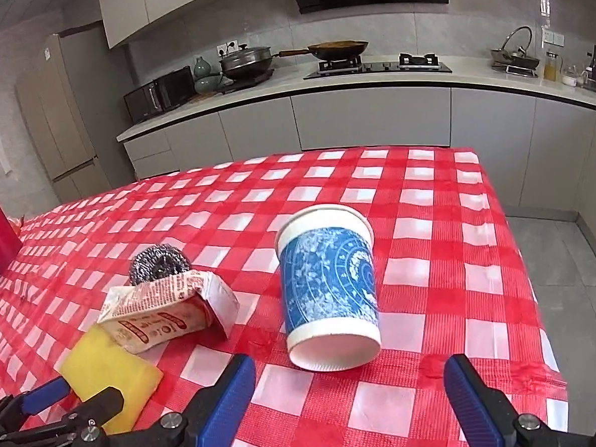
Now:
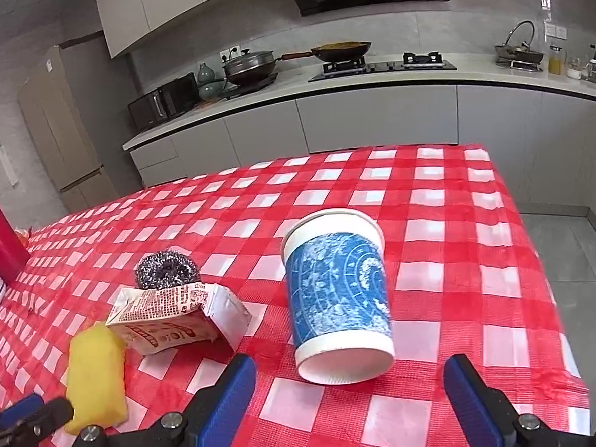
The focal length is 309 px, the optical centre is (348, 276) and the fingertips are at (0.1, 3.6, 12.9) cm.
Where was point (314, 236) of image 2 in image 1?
[307, 229]
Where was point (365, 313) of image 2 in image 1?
[354, 302]
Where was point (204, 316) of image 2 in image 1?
[200, 301]
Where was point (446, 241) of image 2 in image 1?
[433, 239]
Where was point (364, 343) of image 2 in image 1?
[353, 330]
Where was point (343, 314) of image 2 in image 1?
[333, 303]
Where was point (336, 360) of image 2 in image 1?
[325, 347]
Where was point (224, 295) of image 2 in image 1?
[218, 282]
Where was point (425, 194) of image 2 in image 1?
[415, 194]
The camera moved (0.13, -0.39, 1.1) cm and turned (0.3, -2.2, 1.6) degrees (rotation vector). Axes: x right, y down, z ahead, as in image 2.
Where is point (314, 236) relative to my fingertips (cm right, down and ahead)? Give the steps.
Match in image 1: (307, 229)
Lens distortion: small
Without the rotation = (307, 229) rotated by (-0.3, 2.2, -1.6) degrees = (318, 232)
Parallax in x = 318 - 314 = 4 px, too small to triangulate
Depth ≈ 17.8 cm
Right of the camera = (x - centre x) × depth / focal length = (314 - 348) × 17.8 / 309 = -2.0 cm
Down from the camera = (y - centre y) × depth / focal length = (236 - 276) × 17.8 / 309 = -2.3 cm
Offset = (right, down, depth) - fingertips = (-2.0, -2.3, 17.8) - (0.1, 3.6, 12.9) = (-2.1, -5.9, 4.9) cm
Is that point where the fingertips would close? no
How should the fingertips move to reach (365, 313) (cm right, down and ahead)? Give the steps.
Match in image 1: (354, 302)
Lens distortion: small
Without the rotation = (354, 302) rotated by (-0.3, 2.2, -1.6) degrees = (367, 303)
Parallax in y = 303 - 313 = -10 px
Pixels from centre = 303 - 276 = 27 px
Depth = (focal length × move down - pixels from centre × move ahead) / parallax = (309 × (-0.39) - 27 × 1.1) / (-10) = (-120.51 - 29.7) / (-10) = -150.21 / (-10) = 15.0 cm
Right of the camera = (x - centre x) × depth / focal length = (365 - 348) × 15.0 / 309 = 0.8 cm
Down from the camera = (y - centre y) × depth / focal length = (313 - 276) × 15.0 / 309 = 1.8 cm
Offset = (right, down, depth) - fingertips = (0.8, 1.8, 15.0) - (0.1, 3.6, 12.9) = (0.7, -1.8, 2.1) cm
Is that point where the fingertips would close? no
